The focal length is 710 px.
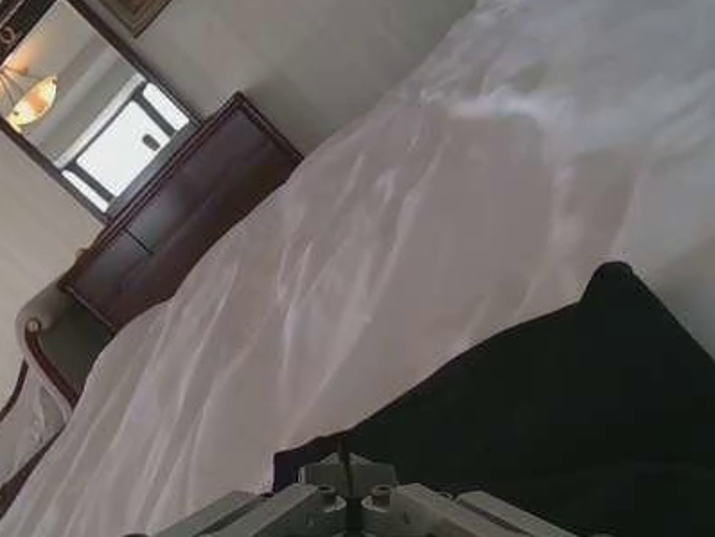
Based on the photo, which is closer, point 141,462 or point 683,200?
point 683,200

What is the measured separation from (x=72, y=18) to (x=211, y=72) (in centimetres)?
64.3

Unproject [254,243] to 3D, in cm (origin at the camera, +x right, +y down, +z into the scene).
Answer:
(-16.7, -4.0, 113.3)

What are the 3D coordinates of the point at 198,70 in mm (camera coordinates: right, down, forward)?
(-733, -907, 3256)

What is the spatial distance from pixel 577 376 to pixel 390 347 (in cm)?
17.1

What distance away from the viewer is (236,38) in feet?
10.63

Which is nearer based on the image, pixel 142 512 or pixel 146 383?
pixel 142 512

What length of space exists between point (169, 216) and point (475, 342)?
270.1cm

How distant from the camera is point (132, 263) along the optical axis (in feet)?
9.69

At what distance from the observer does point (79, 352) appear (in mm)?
2982

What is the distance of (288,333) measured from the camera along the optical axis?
1.939 feet

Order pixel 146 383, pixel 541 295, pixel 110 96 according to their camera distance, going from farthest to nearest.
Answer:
pixel 110 96 → pixel 146 383 → pixel 541 295

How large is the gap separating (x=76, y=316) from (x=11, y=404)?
2.476 feet

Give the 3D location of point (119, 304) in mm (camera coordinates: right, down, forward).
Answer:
(-1032, 156, 2991)

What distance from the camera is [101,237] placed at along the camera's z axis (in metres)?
2.93

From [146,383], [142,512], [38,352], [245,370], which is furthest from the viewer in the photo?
[38,352]

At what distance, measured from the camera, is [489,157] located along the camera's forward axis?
56.6 centimetres

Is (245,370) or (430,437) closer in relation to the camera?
(430,437)

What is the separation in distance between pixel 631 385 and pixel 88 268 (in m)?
2.97

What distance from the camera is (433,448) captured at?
0.30 meters

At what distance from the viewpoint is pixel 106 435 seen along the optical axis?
880 millimetres

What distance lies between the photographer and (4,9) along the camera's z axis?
9.954 feet

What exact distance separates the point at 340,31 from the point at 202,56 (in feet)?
2.11
